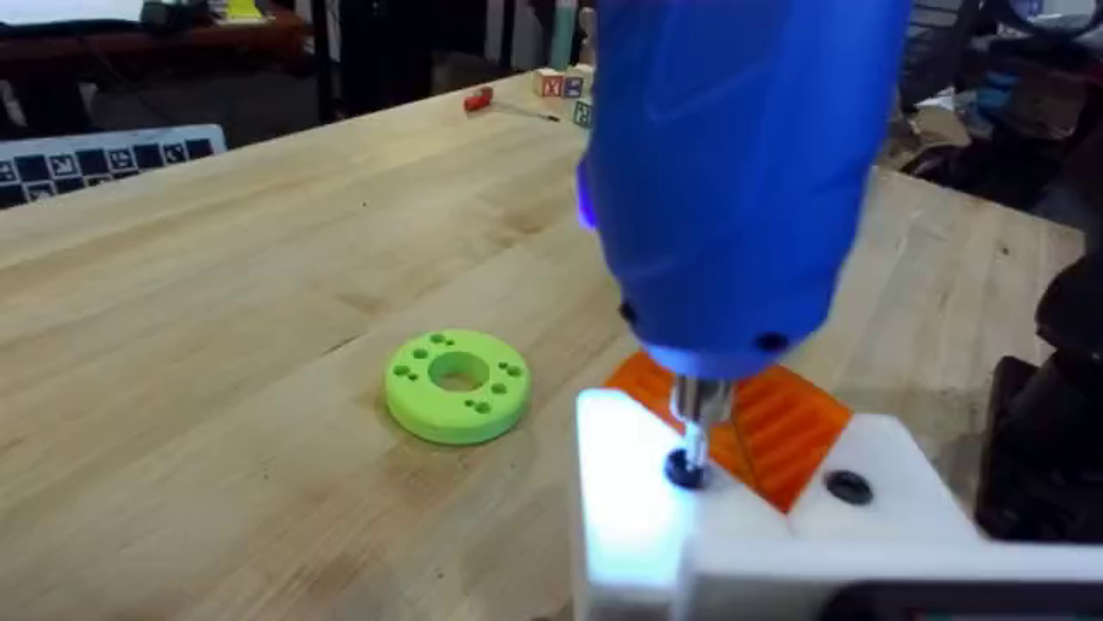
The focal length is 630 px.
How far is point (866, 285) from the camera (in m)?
0.583
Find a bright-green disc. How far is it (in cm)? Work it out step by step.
Location: (457, 382)
Edge pixels: (385, 387), (529, 387)
Apparent size = 529 - 385 = 144 px
True size ≈ 8.6 cm
Distance from the camera = focal length * true size / apparent size = 630 * 8.6 / 144 = 37.6 cm
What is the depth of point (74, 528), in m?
0.295
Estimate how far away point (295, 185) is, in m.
0.596
